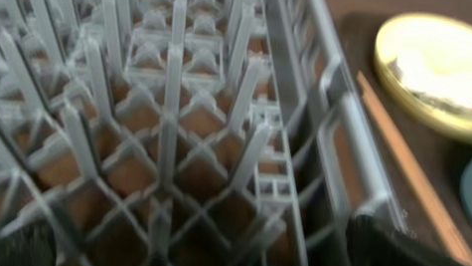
<question>To back away from the yellow plate seen at <457, 52>, should the gripper move toward the right or left side of the image?</question>
<answer>left</answer>
<question>To get the yellow plate seen at <457, 52> more centred, should the arm rotate the camera a bit left?</question>
<answer>no</answer>
